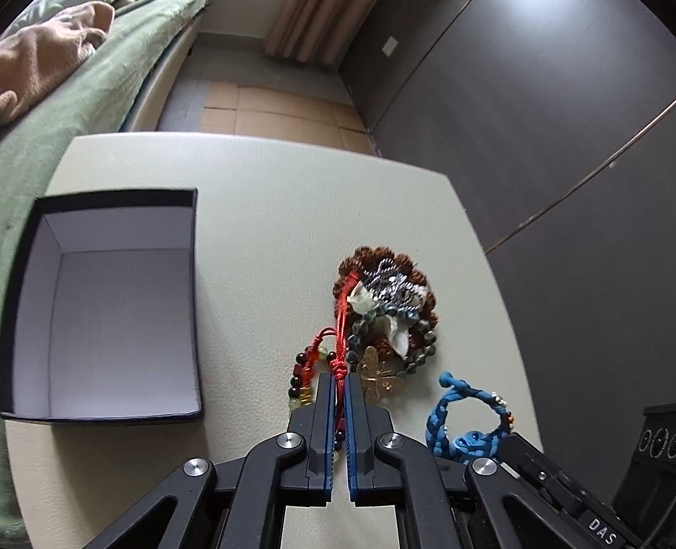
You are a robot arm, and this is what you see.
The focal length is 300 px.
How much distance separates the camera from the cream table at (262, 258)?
About 20.6 cm from the camera.
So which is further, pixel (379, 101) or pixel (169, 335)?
It's pixel (379, 101).
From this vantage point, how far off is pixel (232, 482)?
About 6.1 cm.
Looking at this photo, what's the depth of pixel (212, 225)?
Looks like 20.1 cm.
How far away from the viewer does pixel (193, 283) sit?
It's about 13.0 cm away.
